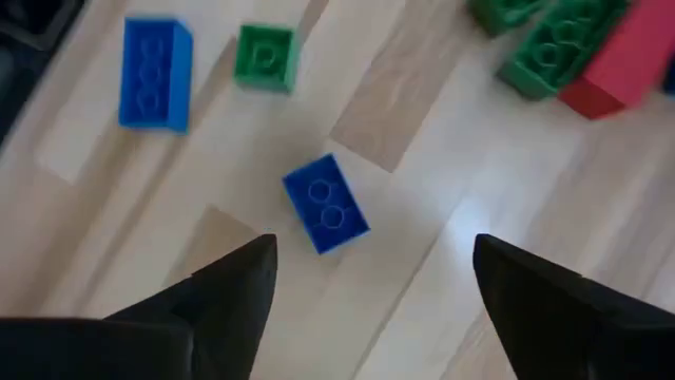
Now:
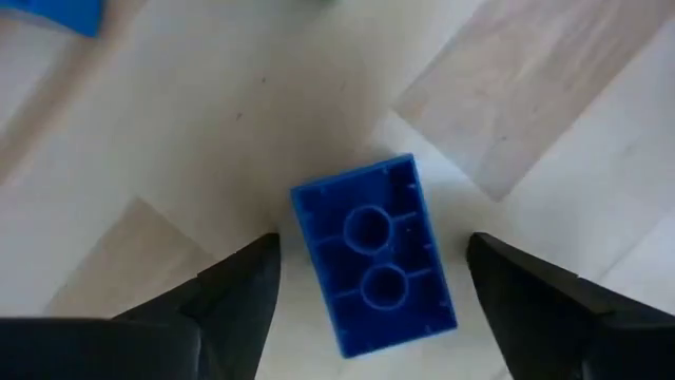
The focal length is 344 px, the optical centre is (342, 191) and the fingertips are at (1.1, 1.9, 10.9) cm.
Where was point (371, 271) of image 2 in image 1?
[325, 210]
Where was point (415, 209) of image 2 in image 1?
[339, 178]
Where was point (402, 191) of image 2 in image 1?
[331, 171]
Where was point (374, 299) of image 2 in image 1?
[328, 223]
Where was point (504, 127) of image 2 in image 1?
[386, 136]
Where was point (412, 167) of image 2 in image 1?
[332, 157]
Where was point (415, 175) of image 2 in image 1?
[335, 162]
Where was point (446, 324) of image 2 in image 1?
[365, 228]
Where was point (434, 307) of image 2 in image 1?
[359, 225]
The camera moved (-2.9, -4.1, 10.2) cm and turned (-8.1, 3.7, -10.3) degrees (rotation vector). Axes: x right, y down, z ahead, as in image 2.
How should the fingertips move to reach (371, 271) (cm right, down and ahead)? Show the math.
Same point in image 1: (325, 210)
Lens distortion: small
Without the rotation = (325, 210) rotated by (8.1, -3.7, 10.3) degrees = (304, 156)
Parallax in y = 156 - 271 = -115 px
Pixels from centre = 156 - 191 = -35 px
Depth = (focal length * move down - pixels from centre * move ahead) / parallax = (344 * (-4.1) - (-35) * 10.2) / (-115) = (-1410.4 - (-357)) / (-115) = -1053.4 / (-115) = 9.2 cm
Right of the camera = (x - centre x) * depth / focal length = (371 - 342) * 9.2 / 344 = 0.8 cm
Down from the camera = (y - centre y) * depth / focal length = (271 - 191) * 9.2 / 344 = 2.1 cm
From the fingertips = (right, down, depth) - fingertips = (0.8, 2.1, 9.2) - (1.1, 1.9, 10.9) = (-0.3, 0.2, -1.7) cm
Between the fingers? yes
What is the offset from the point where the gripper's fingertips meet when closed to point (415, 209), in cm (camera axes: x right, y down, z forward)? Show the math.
Same point in image 1: (339, 178)
Lens distortion: small
Without the rotation = (339, 178) rotated by (8.1, -3.7, 10.3) degrees = (323, 127)
Parallax in x = 323 - 415 = -92 px
Pixels from centre = 323 - 342 = -19 px
Depth = (focal length * move right - pixels from centre * move ahead) / parallax = (344 * (-2.9) - (-19) * 10.2) / (-92) = (-997.6 - (-193.8)) / (-92) = -803.8 / (-92) = 8.7 cm
Right of the camera = (x - centre x) * depth / focal length = (415 - 342) * 8.7 / 344 = 1.8 cm
Down from the camera = (y - centre y) * depth / focal length = (209 - 191) * 8.7 / 344 = 0.5 cm
From the fingertips = (right, down, depth) - fingertips = (1.8, 0.5, 8.7) - (1.1, 1.9, 10.9) = (0.7, -1.4, -2.2) cm
Between the fingers? no
